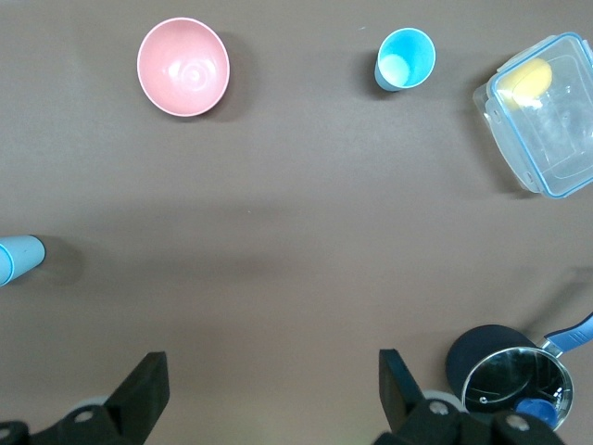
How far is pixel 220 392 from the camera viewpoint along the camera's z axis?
66.5 centimetres

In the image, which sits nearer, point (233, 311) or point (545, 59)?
point (545, 59)

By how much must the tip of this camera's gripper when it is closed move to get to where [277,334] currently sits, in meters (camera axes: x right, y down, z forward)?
(-0.027, 0.137, 0.476)

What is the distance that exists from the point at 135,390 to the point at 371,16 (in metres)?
0.588

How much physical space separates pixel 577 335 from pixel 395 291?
27.6cm

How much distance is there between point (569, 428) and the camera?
65.6 cm

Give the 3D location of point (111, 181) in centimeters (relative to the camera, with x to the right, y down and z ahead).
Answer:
(-31.4, -7.2, 59.8)

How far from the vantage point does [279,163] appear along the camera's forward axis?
1.921 ft

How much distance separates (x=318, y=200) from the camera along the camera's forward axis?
59.5cm

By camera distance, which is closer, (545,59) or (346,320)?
(545,59)

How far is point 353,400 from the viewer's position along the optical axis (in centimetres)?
66.0

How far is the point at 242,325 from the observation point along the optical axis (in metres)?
0.639

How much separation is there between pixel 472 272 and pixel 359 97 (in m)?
0.348

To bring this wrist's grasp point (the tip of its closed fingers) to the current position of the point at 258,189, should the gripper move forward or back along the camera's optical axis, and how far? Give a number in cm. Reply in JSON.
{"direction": "forward", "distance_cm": 43.0}

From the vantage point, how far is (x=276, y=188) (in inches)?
23.36

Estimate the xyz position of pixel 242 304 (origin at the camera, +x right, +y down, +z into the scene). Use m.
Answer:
(-0.099, 0.142, 0.632)

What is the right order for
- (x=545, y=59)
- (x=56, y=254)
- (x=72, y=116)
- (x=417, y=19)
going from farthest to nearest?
(x=56, y=254) > (x=72, y=116) > (x=417, y=19) > (x=545, y=59)

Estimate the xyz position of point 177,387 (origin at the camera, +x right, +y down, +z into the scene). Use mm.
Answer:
(-227, 305, 665)

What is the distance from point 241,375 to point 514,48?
71.0cm

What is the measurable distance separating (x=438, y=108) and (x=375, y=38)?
0.147m

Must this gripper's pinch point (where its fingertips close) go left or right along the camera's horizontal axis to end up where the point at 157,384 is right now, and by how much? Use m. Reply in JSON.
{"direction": "left", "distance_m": 0.044}

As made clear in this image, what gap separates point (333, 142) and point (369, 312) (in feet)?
0.983

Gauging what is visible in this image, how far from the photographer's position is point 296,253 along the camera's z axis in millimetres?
612

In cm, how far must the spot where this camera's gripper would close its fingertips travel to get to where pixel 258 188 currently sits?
44.9

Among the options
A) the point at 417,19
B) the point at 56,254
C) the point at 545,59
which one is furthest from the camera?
the point at 56,254

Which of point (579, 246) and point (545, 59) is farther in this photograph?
point (579, 246)

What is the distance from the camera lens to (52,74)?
0.570m
